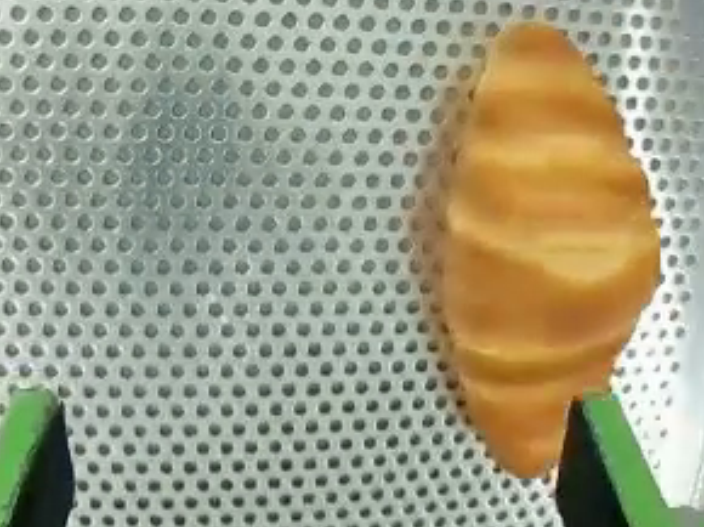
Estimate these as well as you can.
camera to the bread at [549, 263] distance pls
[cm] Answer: 23.6 cm
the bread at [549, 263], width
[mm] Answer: 64 mm
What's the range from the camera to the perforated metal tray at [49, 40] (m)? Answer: 0.251 m
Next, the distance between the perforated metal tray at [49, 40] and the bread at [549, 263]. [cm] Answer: 15.8 cm
